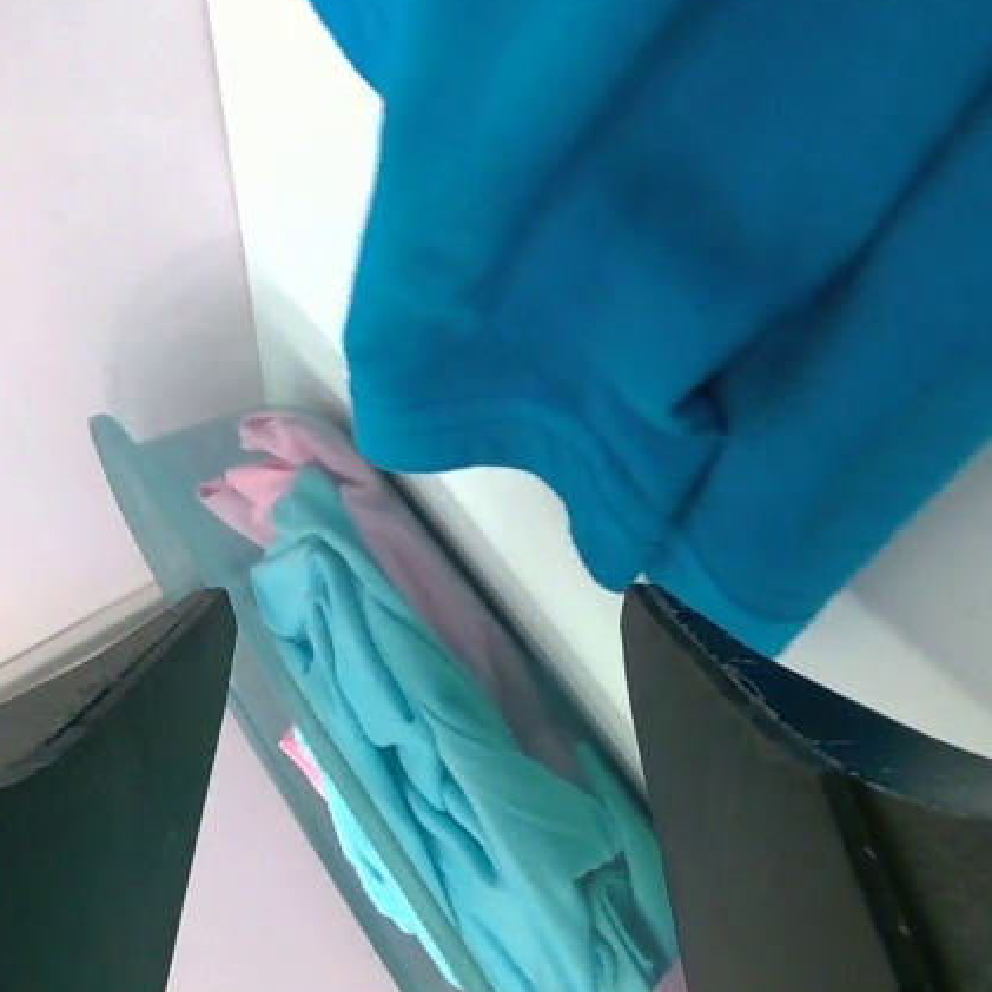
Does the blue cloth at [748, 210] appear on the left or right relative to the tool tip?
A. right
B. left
A

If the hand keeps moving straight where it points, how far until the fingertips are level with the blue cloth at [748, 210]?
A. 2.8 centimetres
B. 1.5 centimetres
A

